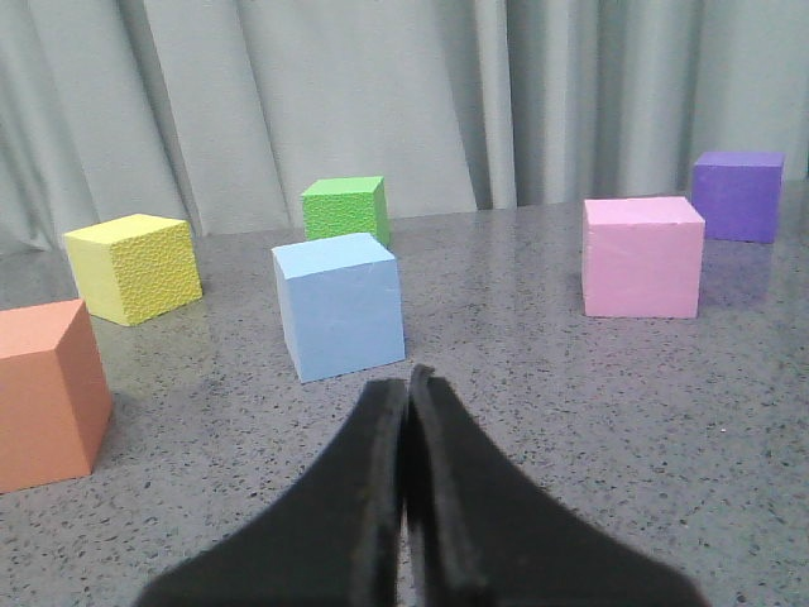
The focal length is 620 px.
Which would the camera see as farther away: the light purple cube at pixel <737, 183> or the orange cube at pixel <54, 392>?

the light purple cube

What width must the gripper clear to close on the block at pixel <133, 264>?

81 millimetres

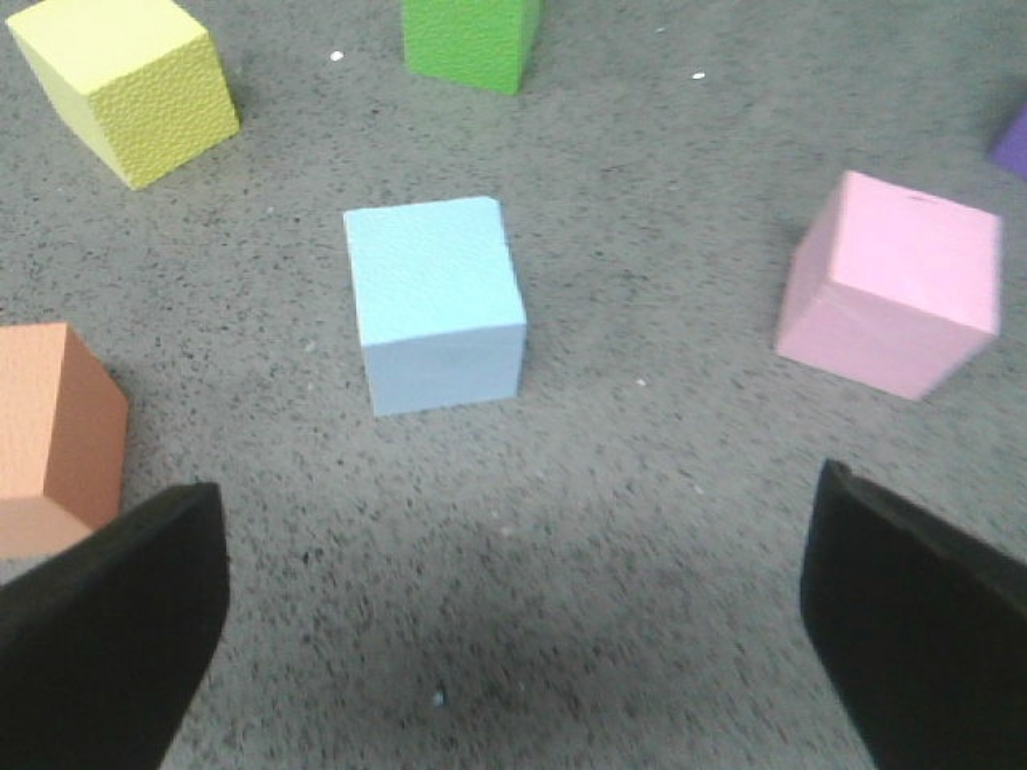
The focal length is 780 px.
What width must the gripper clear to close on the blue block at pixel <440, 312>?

58 millimetres

